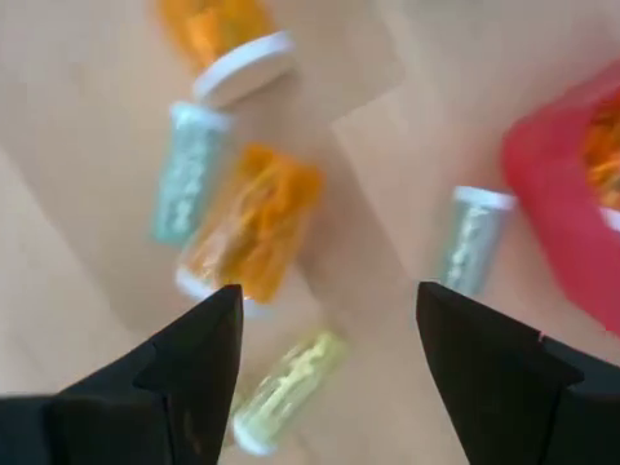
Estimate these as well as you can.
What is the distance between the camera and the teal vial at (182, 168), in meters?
0.184 m.
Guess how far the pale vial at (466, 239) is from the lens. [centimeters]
That's 19.9 cm.
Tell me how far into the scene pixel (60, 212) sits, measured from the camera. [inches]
It's about 7.9 in away.
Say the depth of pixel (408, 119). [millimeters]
The camera is 205 mm from pixel (408, 119).
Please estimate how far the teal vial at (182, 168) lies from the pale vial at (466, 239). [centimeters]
Just about 13.7 cm.
